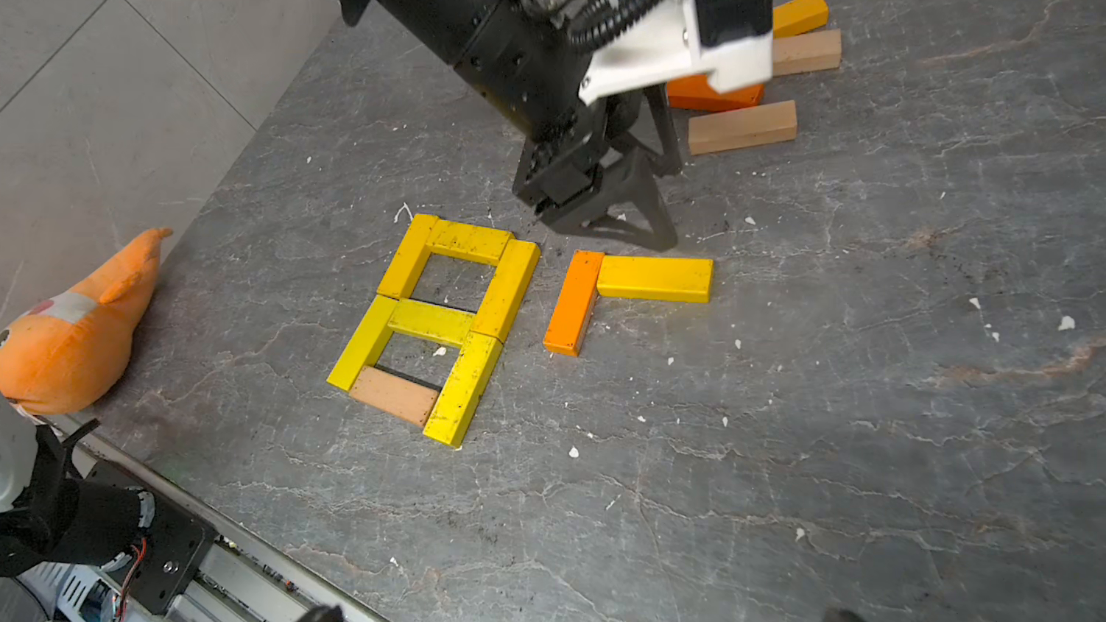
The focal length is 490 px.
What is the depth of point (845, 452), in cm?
31.5
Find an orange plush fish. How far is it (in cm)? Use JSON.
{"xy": [57, 359], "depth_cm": 49.0}
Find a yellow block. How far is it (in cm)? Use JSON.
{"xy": [454, 408], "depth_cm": 39.7}
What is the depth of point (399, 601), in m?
0.360
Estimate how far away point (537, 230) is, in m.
0.469
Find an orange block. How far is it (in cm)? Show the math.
Location: (582, 277)
Endpoints: (559, 352), (592, 252)
Apparent span = sqrt((592 - 559)^2 + (352 - 252)^2) = 105 px
Real span: about 8.7 cm
Distance = focal length * real span / apparent span = 490 * 8.7 / 105 = 40.6 cm
